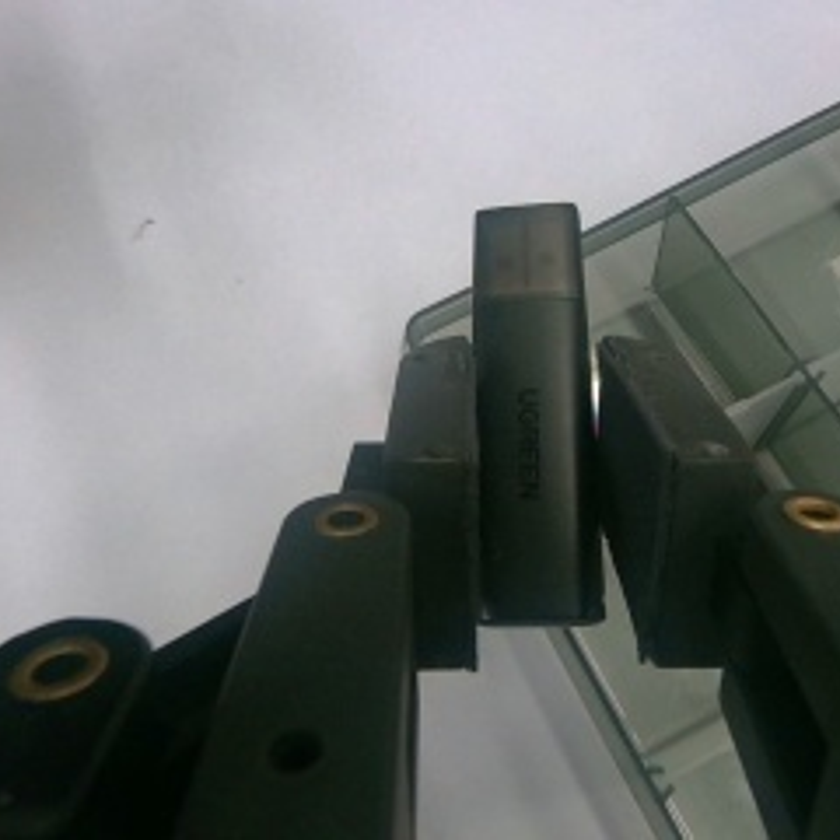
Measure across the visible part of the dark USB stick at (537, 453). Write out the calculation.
Actual size ≈ 5.5 cm
Edge pixels: (530, 209), (542, 621)
Apparent size = √((542 - 530)² + (621 - 209)²) = 412 px
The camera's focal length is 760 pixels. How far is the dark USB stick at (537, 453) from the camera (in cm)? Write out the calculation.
Depth = focal length × actual size / apparent size = 760 × 5.5 / 412 = 10.1 cm
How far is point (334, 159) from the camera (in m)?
0.23
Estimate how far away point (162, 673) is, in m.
0.06
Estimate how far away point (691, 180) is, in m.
0.16
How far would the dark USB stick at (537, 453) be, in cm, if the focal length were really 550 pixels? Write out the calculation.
Depth = focal length × actual size / apparent size = 550 × 5.5 / 412 = 7.3 cm
